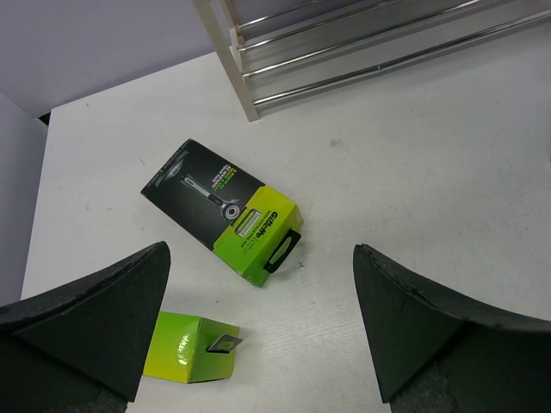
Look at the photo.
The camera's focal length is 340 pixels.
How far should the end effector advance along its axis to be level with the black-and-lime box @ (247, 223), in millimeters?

Estimated 143 millimeters.

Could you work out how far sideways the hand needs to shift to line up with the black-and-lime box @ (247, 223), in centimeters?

It's 2.6 centimeters left.

